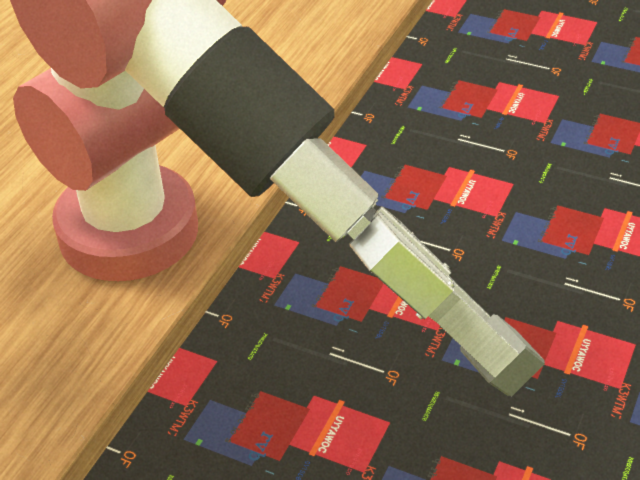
point <249, 70>/point <527, 246> farther from lens:
point <527, 246>
proximity winner point <358, 379> vs point <408, 181>:
point <358, 379>
camera proximity point <418, 389> vs point <615, 195>:
point <418, 389>
point <527, 246> / point <249, 70> distance:
1.42 m
camera-to-point <174, 28> distance:
0.60 m
3D distance between point <418, 389> and point <358, 379>:
0.10 m
Euclidean point <615, 195>–point <174, 28>:
1.58 m
